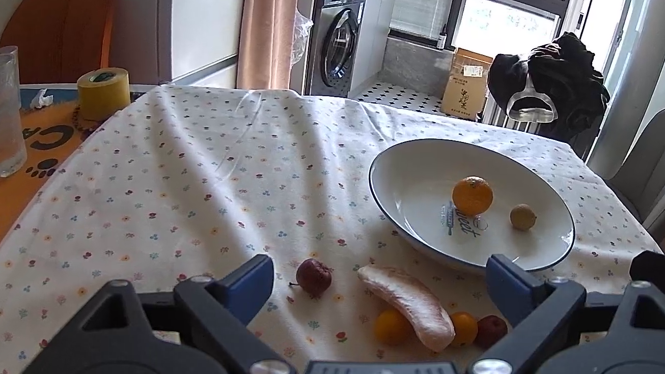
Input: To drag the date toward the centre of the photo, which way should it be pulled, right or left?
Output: Left
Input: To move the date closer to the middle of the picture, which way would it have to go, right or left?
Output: Left
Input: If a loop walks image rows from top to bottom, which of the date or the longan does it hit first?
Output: The longan
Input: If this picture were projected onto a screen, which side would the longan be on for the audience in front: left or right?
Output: Right
